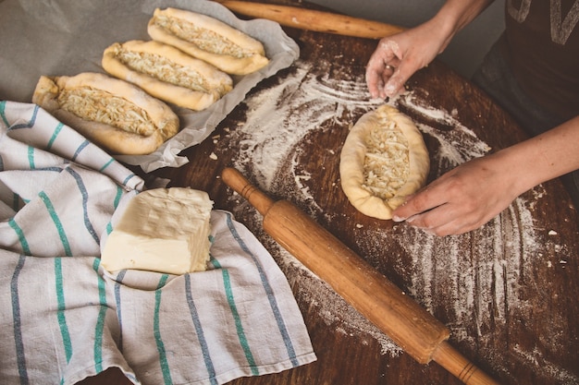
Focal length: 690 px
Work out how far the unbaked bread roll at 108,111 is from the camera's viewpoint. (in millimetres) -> Estimated at 871 millimetres.
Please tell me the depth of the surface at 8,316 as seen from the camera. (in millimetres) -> I'd estimate 644 millimetres.
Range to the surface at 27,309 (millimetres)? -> The surface at 27,309 sits about 652 millimetres away.
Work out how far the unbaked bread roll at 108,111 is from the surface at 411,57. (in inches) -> Around 16 inches, point to point.
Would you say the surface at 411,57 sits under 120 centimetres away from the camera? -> yes
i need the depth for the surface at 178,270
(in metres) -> I'd say 0.69 metres.
